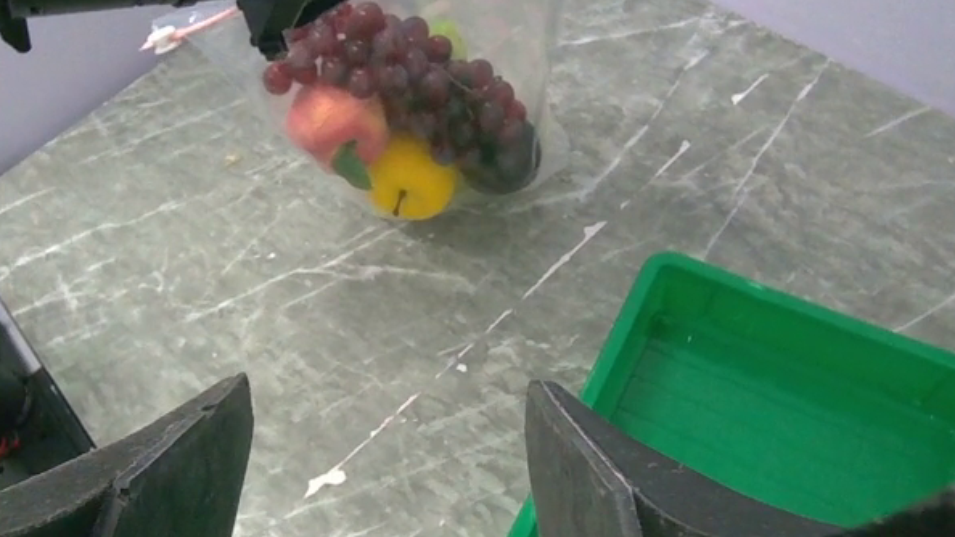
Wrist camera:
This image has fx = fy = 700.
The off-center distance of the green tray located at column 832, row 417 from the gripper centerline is 11.6 inches to the right.
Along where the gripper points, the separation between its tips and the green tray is 6.7 inches.
